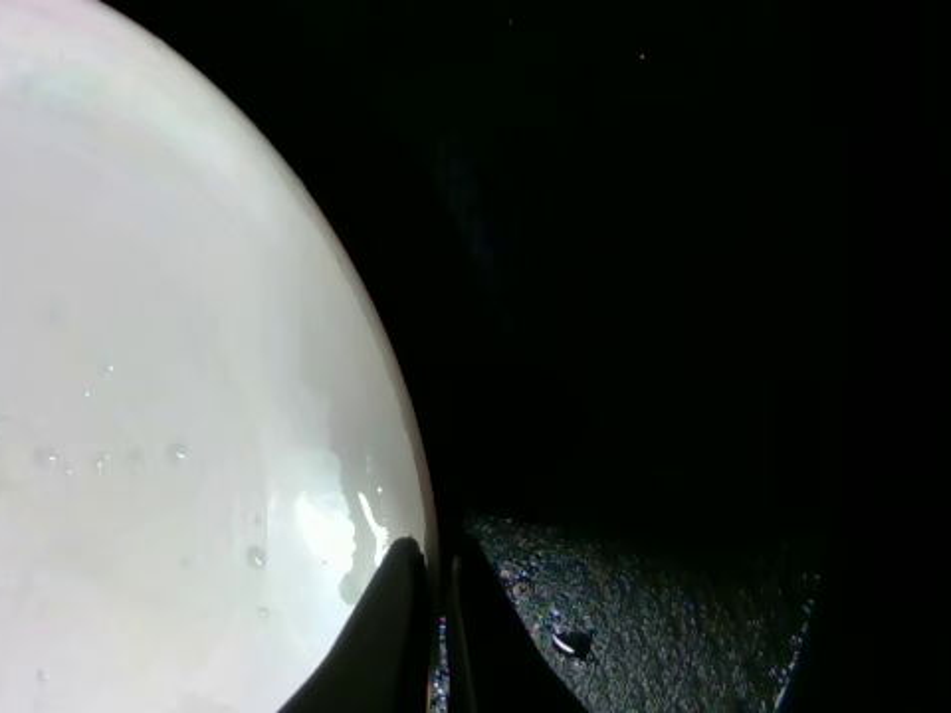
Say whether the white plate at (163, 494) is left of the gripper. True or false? true
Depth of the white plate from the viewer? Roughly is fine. ~12 centimeters
